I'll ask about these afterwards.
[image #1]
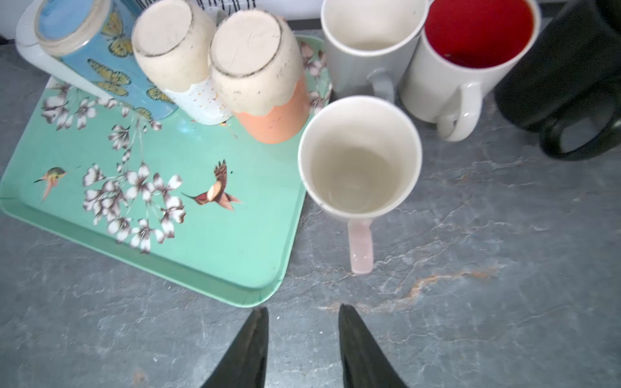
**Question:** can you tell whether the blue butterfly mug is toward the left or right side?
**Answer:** left

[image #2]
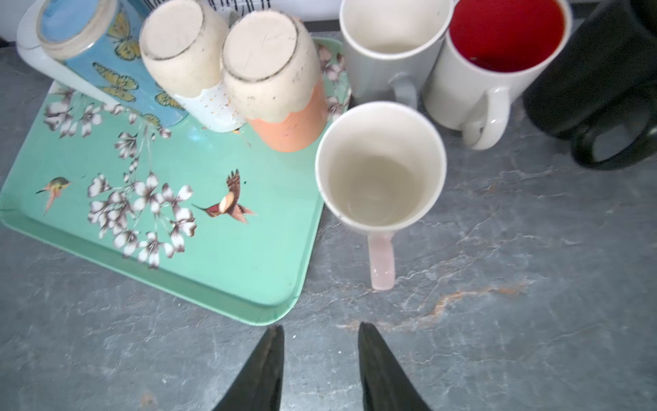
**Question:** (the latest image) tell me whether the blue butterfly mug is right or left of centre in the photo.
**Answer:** left

